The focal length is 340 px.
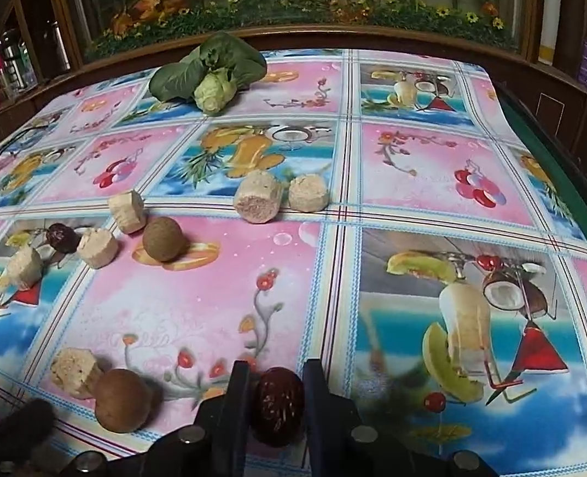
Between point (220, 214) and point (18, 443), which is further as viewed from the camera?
point (220, 214)

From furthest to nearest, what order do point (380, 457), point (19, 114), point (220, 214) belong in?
point (19, 114) > point (220, 214) > point (380, 457)

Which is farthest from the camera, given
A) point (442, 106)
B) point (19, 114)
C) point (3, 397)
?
point (19, 114)

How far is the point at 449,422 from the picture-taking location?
0.10 metres

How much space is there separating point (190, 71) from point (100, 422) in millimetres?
332

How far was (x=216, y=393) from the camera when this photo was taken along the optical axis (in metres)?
0.12

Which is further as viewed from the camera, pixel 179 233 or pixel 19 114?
pixel 19 114

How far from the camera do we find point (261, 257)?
17.2 cm

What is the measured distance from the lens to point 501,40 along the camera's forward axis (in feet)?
2.88

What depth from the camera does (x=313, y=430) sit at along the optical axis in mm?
75

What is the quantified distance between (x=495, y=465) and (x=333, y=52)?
0.46 metres

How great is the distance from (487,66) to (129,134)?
1148 mm

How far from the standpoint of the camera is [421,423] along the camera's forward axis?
0.347 feet

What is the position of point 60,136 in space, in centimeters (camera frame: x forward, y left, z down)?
(37.6, 32.0, -15.7)

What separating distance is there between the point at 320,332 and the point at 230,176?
0.456ft

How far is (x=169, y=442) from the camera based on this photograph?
62 mm

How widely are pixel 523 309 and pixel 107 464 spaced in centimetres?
18.2

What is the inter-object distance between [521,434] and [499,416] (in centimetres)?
1.3

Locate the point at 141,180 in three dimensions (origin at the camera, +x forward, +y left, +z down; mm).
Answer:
(242, 117, -48)

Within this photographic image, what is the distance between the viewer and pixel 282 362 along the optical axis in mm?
129

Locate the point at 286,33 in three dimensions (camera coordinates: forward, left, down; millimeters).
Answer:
(981, 13, -695)

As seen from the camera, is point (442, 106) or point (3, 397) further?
point (442, 106)

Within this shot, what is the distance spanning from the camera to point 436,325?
13.7cm
